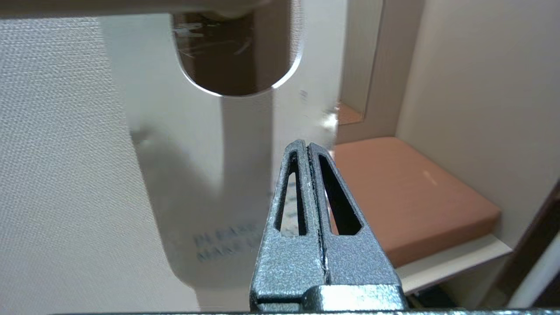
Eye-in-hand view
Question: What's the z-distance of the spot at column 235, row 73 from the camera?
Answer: Around 15.0 centimetres.

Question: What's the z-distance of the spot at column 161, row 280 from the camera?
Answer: Around 22.5 centimetres.

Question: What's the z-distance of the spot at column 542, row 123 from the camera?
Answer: Around 61.0 centimetres.

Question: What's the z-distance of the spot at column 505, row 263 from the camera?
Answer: Around 74.6 centimetres.

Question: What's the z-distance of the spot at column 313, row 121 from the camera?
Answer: Around 14.5 centimetres.

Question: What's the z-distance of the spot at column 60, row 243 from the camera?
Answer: Around 17.9 centimetres.

